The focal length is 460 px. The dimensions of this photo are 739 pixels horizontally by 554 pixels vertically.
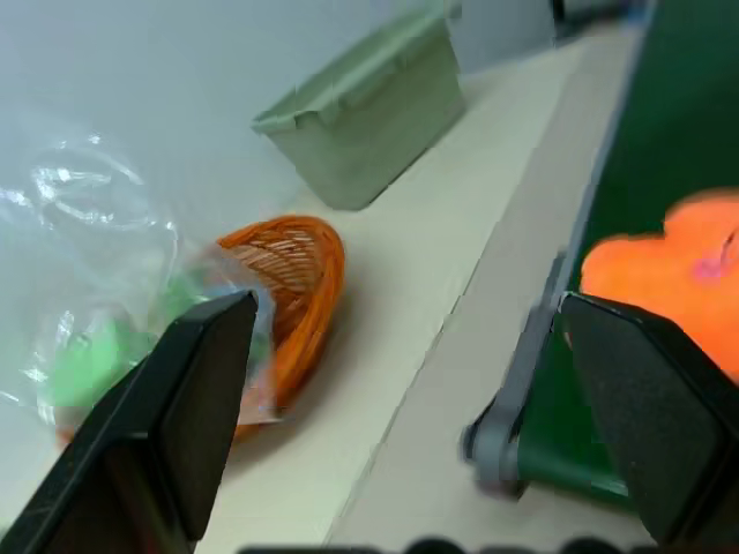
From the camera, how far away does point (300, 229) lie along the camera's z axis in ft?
1.45

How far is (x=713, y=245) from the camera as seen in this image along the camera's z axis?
0.16m

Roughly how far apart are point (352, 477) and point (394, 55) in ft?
1.45

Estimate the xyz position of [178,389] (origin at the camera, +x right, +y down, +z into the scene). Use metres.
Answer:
(-0.027, 0.016, 0.065)

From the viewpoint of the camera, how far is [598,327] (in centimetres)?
8.9

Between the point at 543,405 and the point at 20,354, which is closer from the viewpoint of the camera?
the point at 543,405

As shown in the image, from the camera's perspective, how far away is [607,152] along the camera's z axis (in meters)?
0.30

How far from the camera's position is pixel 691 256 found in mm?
163

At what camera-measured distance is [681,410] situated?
0.218 ft

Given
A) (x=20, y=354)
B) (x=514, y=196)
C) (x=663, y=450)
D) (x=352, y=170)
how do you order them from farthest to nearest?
(x=352, y=170), (x=514, y=196), (x=20, y=354), (x=663, y=450)

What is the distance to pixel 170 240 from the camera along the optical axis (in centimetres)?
32.5

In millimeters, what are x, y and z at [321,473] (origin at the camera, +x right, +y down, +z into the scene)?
(-31, 130, 301)

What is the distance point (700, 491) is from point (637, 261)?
0.426 feet

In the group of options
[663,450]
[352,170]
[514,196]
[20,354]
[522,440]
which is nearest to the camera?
[663,450]

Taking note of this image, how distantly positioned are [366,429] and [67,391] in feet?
0.69

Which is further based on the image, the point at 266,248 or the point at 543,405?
the point at 266,248

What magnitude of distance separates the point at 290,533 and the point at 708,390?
0.27 meters

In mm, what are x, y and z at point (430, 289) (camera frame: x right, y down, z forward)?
(52, 9, 391)

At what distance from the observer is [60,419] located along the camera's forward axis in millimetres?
320

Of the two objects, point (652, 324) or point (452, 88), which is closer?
point (652, 324)

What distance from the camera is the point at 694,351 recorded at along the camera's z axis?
2.81 inches

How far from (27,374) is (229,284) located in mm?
149

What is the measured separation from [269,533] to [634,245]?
265 mm
